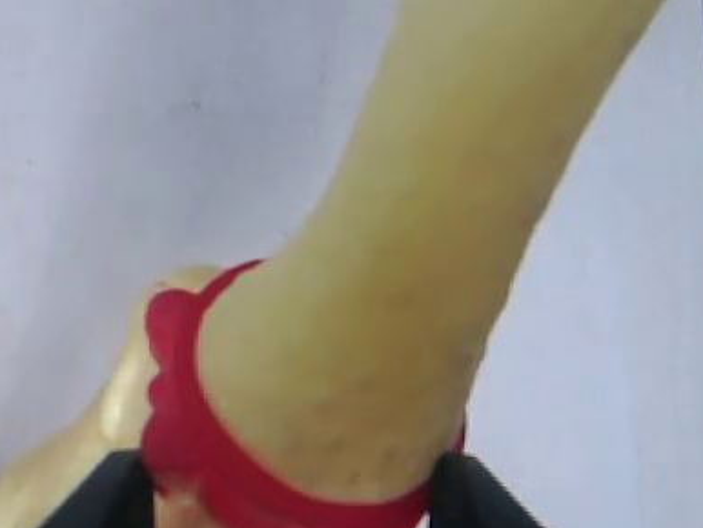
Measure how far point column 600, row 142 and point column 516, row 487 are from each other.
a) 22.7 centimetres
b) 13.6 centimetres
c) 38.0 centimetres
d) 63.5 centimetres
b
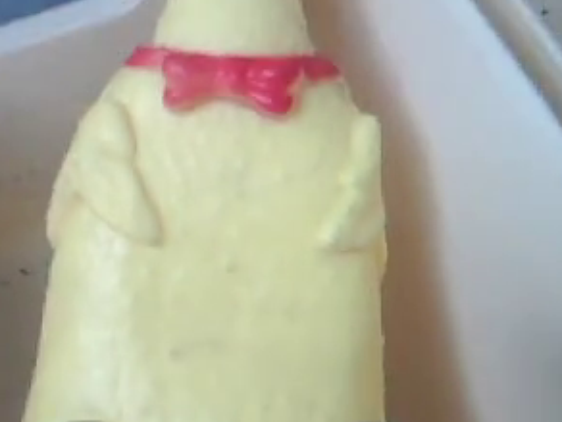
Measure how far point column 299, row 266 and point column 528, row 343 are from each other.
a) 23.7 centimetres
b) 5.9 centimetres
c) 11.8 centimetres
b
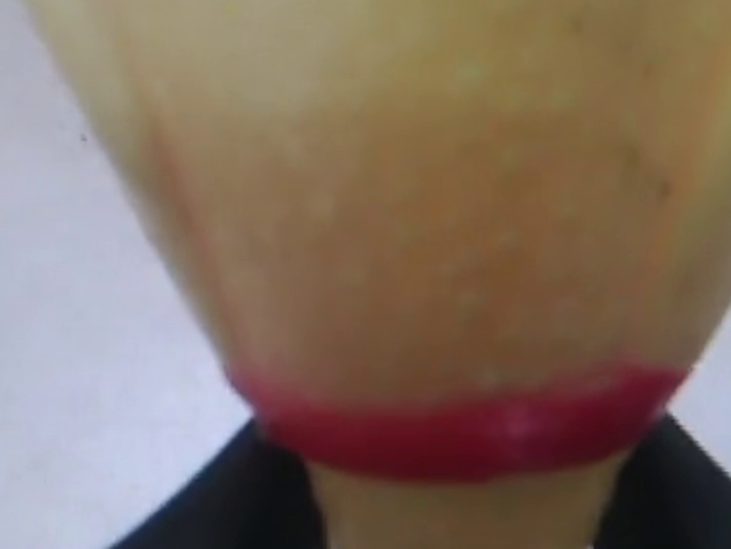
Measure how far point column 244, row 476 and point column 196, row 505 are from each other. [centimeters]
0.6 centimetres
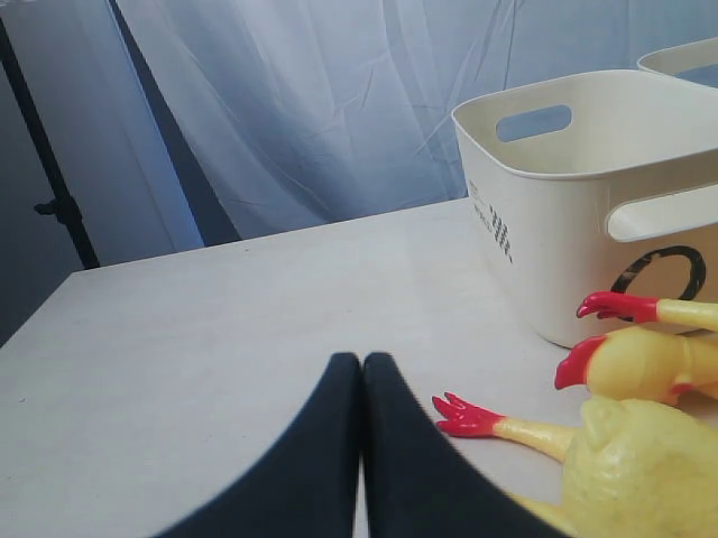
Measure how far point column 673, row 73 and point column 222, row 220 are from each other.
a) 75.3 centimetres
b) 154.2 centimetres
a
